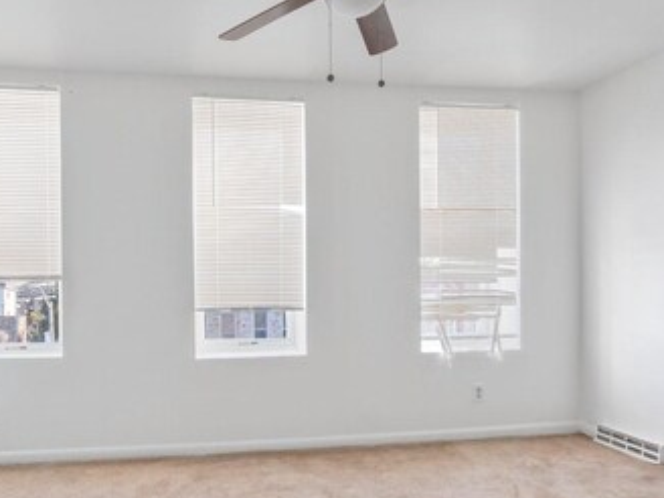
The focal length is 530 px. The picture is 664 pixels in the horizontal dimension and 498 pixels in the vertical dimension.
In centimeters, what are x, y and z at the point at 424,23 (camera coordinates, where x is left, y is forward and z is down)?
(-45, 300, -118)

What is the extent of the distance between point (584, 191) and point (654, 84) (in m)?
0.82

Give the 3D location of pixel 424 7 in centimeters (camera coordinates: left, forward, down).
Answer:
(-42, 280, -118)

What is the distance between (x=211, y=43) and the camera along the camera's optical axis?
302 cm

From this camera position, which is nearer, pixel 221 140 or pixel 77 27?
pixel 77 27

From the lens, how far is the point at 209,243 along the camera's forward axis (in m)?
3.46

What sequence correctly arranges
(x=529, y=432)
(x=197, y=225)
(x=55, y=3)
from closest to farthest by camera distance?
(x=55, y=3)
(x=197, y=225)
(x=529, y=432)

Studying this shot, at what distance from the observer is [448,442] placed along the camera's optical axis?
3842 millimetres

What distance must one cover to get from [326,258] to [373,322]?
56 centimetres

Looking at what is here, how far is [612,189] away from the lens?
404 centimetres

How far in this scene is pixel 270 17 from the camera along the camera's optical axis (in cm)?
222

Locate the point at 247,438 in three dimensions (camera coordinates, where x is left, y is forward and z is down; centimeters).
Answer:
(59, 345, 129)

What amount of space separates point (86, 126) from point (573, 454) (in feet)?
12.6

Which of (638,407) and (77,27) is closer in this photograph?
(77,27)

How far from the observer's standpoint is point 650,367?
12.2 ft

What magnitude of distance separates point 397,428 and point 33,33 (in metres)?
3.39

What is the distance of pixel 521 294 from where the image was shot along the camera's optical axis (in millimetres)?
4129

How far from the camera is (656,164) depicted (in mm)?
3730

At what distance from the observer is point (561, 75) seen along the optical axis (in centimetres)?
400

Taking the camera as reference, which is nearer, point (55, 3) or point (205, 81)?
point (55, 3)

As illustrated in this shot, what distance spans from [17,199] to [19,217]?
4.6 inches

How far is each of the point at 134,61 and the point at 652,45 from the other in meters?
3.12

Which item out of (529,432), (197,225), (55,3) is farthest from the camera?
(529,432)
